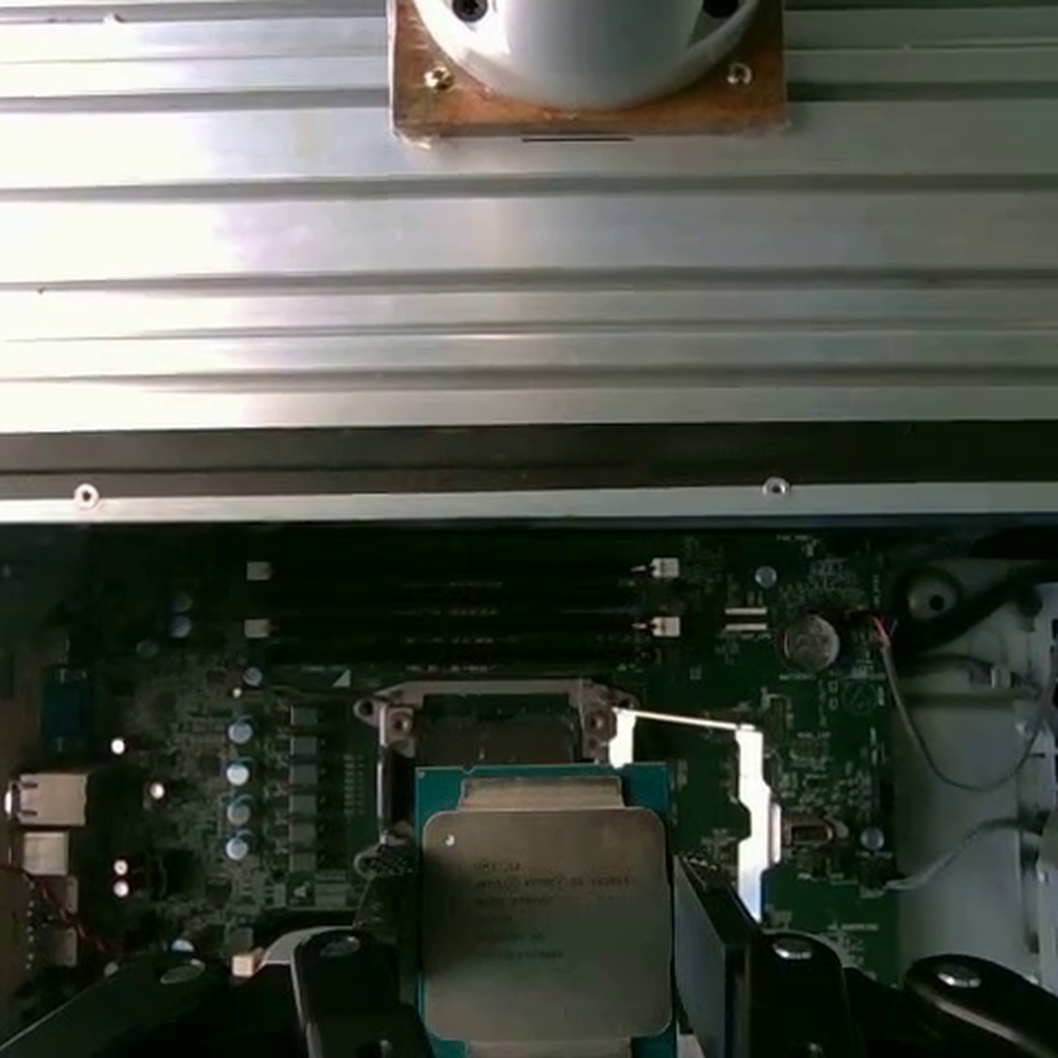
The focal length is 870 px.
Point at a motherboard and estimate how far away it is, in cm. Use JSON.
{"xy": [270, 677], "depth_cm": 31.8}
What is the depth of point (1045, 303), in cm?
34.7
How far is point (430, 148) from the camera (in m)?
0.35
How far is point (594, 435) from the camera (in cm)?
17.2
